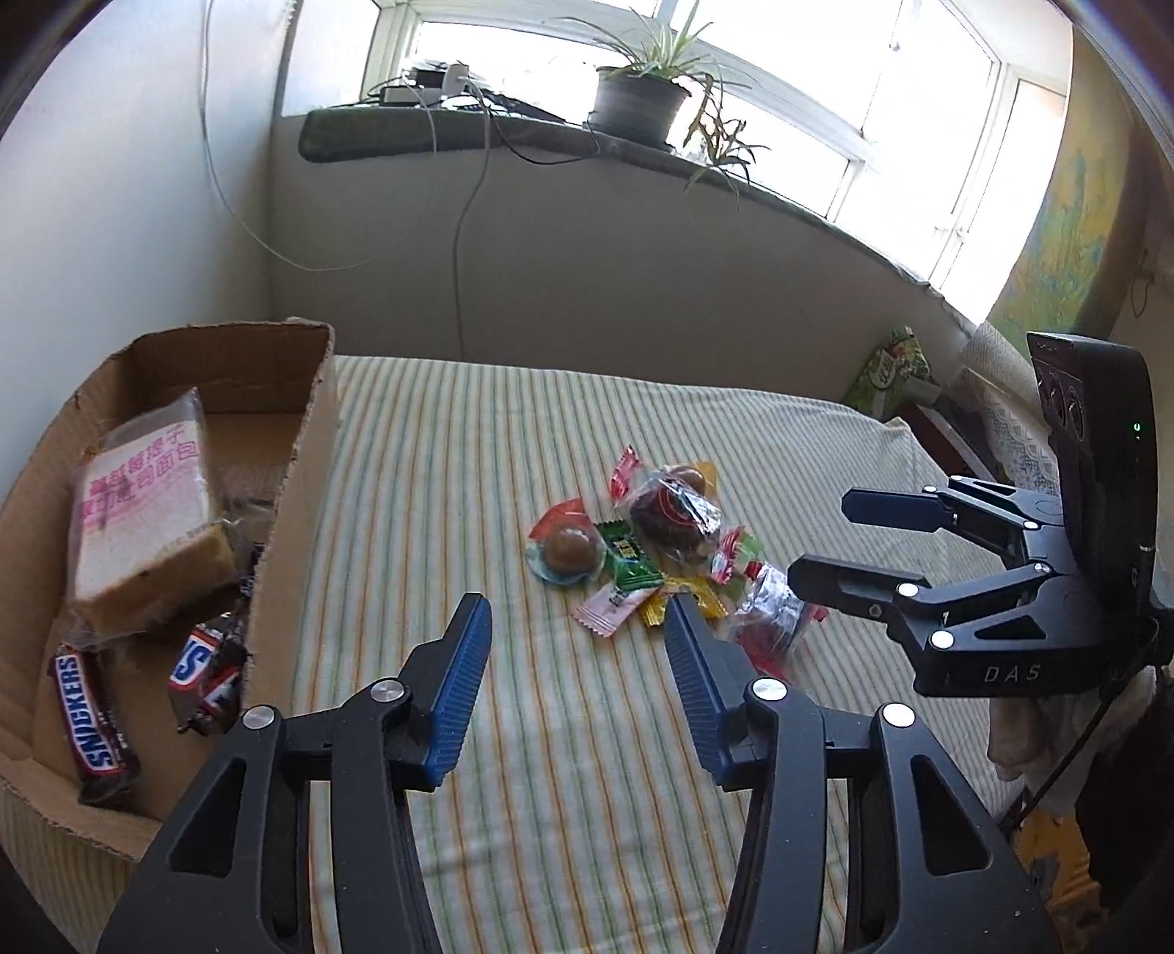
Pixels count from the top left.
the brown egg at x=569, y=551 width across (metres)	0.03
the brown egg at x=569, y=551 camera depth (metres)	0.21
